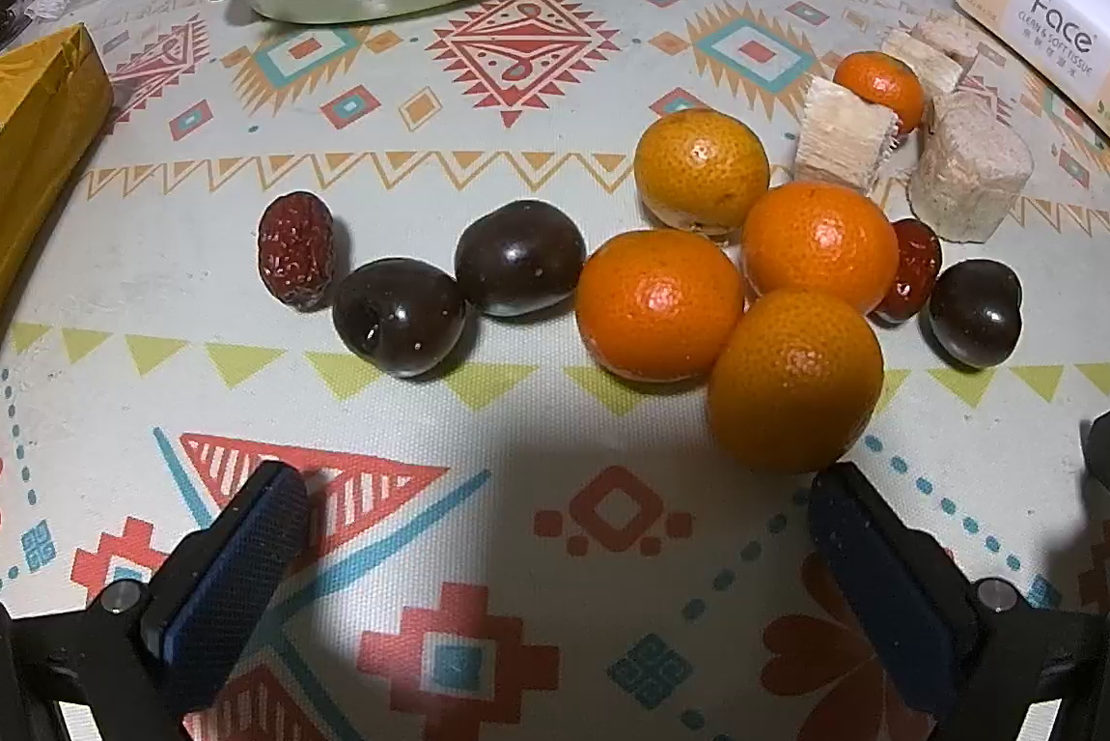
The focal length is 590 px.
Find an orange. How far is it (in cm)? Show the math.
Pixel: (658, 299)
Edge pixels: (575, 305), (742, 305)
Size in pixels = 742 - 575 = 167 px
Actual size ≈ 3.2 cm
Depth = focal length × actual size / size in pixels = 590 × 3.2 / 167 = 11.3 cm
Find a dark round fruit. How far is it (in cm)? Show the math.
Pixel: (518, 260)
Edge pixels: (462, 288), (578, 230)
Size in pixels = √((578 - 462)² + (288 - 230)²) = 130 px
Actual size ≈ 2.8 cm
Depth = focal length × actual size / size in pixels = 590 × 2.8 / 130 = 12.7 cm
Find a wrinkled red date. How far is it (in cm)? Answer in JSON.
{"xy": [293, 225], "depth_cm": 13.5}
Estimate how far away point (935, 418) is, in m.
0.12
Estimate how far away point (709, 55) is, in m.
0.21
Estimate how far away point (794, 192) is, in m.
0.12
